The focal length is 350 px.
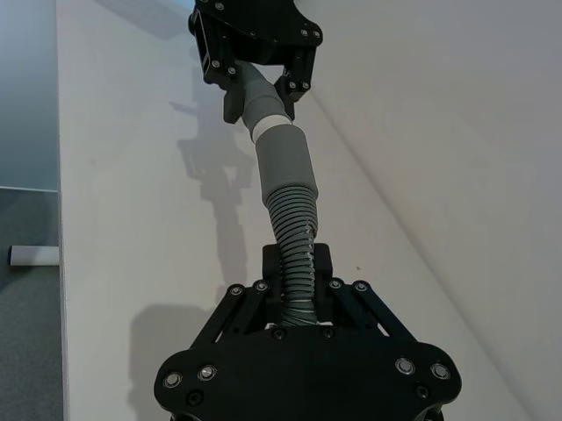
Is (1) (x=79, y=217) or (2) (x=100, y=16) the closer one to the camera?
(1) (x=79, y=217)

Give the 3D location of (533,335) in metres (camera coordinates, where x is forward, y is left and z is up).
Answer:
(0.424, -0.311, -0.155)

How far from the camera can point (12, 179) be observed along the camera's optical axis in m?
1.099

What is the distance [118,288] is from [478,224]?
44.6cm

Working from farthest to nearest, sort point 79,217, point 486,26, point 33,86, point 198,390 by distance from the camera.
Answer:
point 33,86 > point 486,26 > point 79,217 > point 198,390

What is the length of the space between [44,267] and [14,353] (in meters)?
0.254

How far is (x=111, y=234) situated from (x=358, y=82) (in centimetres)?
50.7

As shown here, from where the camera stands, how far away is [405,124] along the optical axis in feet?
1.823

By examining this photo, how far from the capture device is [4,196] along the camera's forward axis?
1.111 meters

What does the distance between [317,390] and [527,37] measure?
50.0cm

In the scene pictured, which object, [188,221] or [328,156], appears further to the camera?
[328,156]

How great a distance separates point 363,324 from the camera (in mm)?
131

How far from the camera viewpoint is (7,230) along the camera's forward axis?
105.0cm

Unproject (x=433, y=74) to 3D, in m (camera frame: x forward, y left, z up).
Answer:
(0.512, -0.225, 0.204)

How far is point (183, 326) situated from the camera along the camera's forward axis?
0.916 feet

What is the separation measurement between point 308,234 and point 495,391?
1.235 feet

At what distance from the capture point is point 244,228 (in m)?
0.382

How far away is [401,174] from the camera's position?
1.855 feet

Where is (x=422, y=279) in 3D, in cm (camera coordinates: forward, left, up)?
(46.2, -18.8, -9.3)

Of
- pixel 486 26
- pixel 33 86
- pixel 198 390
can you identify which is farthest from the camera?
pixel 33 86

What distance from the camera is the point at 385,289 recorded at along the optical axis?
41.8cm

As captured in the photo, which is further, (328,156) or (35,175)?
(35,175)

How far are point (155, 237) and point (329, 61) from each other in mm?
531
